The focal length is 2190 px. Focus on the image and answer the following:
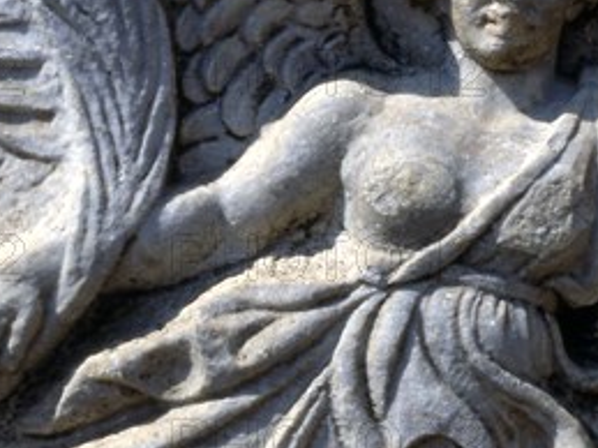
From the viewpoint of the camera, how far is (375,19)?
314 centimetres

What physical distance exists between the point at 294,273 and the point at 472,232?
10.0 inches

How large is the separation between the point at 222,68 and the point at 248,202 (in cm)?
20

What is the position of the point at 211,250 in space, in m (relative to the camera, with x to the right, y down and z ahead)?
(-0.12, 0.04, 3.05)

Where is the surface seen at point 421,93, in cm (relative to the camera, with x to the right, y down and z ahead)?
(17, -18, 310)

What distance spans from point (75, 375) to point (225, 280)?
245 mm

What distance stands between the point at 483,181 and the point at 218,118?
38cm

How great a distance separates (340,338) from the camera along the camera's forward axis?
119 inches

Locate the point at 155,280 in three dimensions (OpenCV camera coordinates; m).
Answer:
(-0.20, 0.08, 3.05)

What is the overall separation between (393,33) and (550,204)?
0.35 meters

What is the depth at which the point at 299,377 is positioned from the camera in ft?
9.92

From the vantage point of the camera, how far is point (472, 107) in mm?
3084

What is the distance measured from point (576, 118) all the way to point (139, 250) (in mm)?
636

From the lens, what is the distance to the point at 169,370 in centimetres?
302

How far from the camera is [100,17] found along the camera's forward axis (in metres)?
3.03

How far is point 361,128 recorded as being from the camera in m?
3.05

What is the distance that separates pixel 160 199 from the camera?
3.04 m

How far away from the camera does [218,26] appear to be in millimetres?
3074
